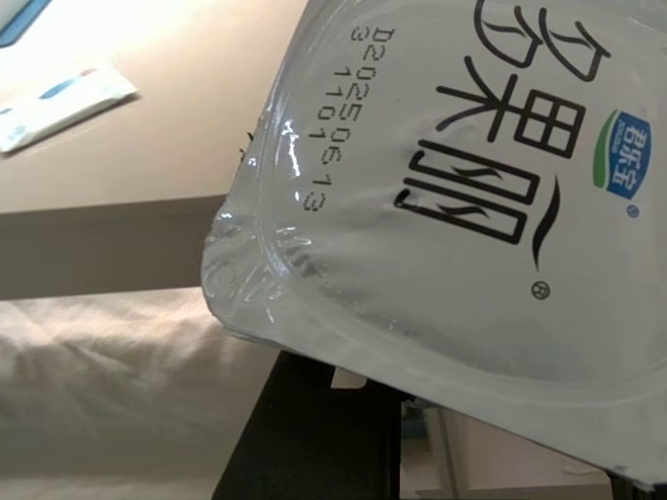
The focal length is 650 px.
Please report the distance between the lens and the spot at pixel (185, 318). Tell me briefly.
Answer:
84.8 cm, roughly.
Please report the distance between the lens and the spot at pixel (71, 147). Tell me briefly.
Answer:
58.5 cm, roughly.
Please report the distance between the lens and the spot at pixel (190, 45). Tell me briefly.
Answer:
68.9 cm, roughly.
Please report the distance between the lens and the spot at pixel (183, 420). Tell me briefly.
Answer:
86.6 cm, roughly.
